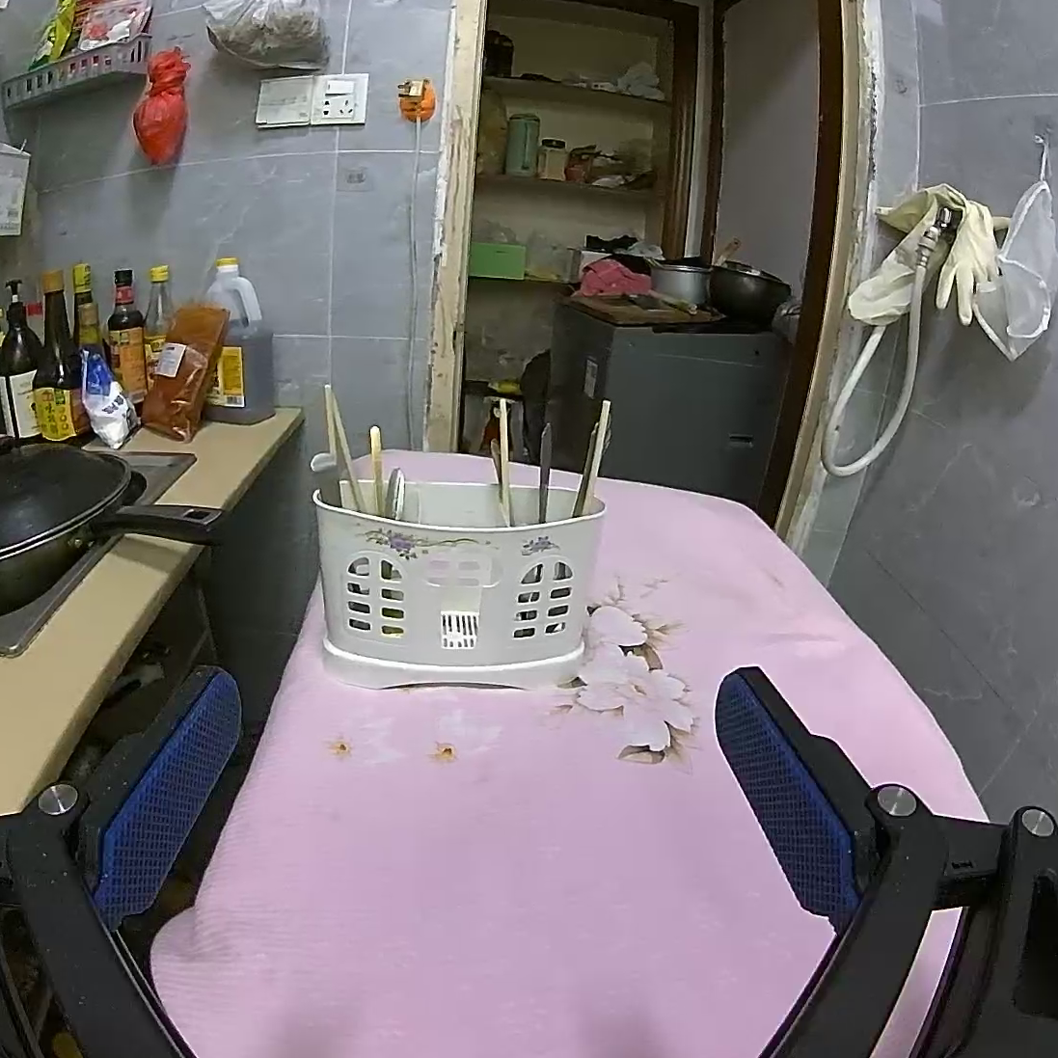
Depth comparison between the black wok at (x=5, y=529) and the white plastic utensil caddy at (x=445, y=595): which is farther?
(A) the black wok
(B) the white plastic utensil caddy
(A)
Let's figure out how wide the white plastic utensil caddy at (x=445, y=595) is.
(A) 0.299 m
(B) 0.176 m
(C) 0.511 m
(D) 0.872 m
(B)
